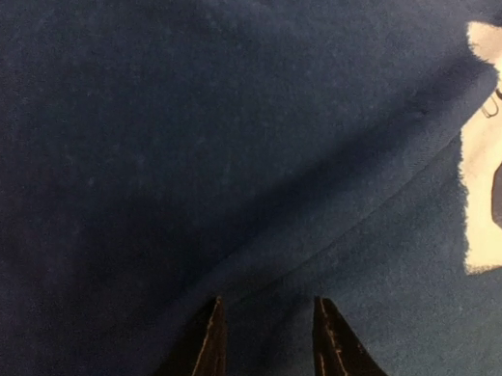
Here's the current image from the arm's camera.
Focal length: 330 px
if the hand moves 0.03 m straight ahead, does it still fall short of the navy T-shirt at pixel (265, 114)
yep

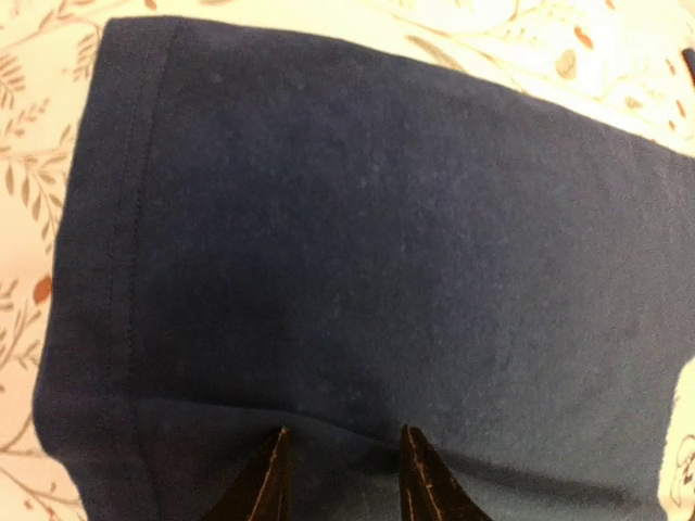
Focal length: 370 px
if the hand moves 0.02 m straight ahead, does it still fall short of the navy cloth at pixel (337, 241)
yep

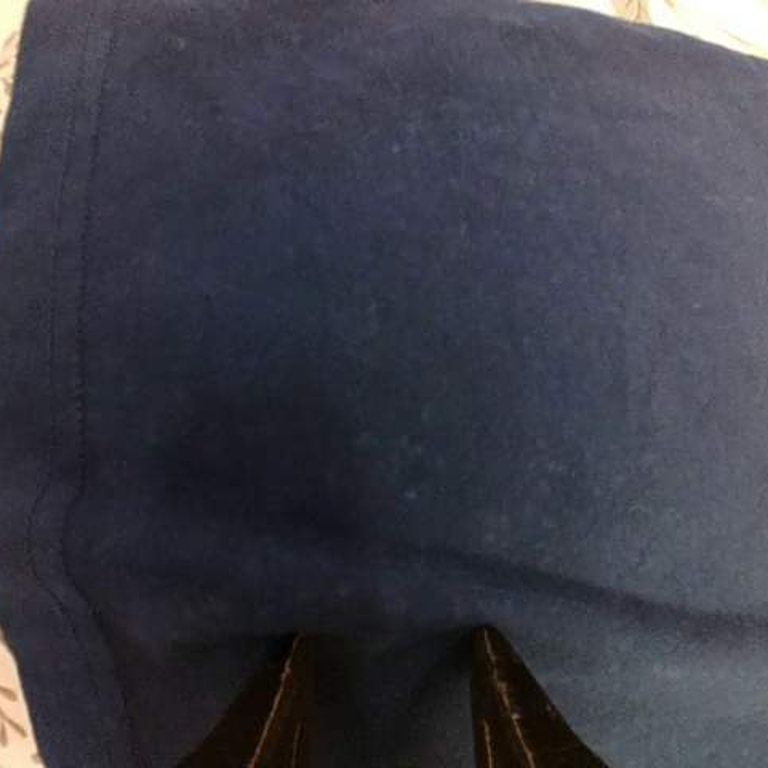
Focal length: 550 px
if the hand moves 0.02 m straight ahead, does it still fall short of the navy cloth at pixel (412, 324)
yep

